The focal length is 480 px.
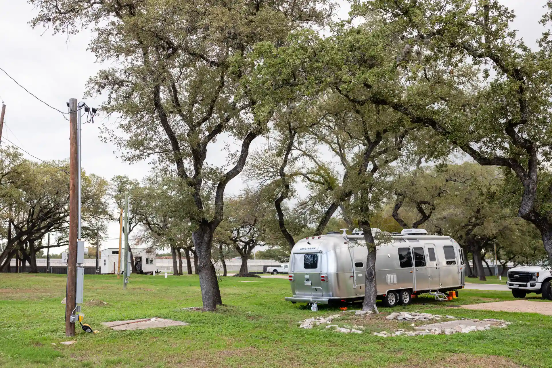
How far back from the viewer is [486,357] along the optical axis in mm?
8195

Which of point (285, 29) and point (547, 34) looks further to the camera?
point (285, 29)

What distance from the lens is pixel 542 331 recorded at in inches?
424

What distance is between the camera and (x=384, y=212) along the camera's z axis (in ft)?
118

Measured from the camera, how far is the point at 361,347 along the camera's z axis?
9375 millimetres

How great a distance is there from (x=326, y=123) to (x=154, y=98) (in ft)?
29.3

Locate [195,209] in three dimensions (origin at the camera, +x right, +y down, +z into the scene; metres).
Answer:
(-2.52, 0.79, 14.85)

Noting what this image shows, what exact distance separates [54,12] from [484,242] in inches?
1497

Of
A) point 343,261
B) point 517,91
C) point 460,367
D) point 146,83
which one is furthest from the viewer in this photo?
point 343,261

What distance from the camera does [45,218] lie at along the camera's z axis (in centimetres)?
4138

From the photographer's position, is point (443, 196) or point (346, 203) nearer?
point (346, 203)

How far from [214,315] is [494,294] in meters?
15.2

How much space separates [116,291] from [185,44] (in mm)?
16335

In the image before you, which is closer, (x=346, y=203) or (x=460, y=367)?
(x=460, y=367)

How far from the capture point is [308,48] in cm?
1130

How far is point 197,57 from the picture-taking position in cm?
1475

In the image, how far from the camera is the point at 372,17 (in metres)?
17.5

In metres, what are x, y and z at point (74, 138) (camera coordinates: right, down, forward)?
(-4.81, -1.08, 11.38)

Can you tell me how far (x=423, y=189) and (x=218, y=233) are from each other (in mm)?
20537

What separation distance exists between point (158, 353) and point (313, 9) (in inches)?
471

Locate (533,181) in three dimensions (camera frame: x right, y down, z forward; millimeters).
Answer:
(5647, -60, 10477)

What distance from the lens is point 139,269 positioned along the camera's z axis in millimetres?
54719

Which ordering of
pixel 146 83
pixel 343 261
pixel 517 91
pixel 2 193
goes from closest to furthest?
pixel 517 91 < pixel 146 83 < pixel 343 261 < pixel 2 193
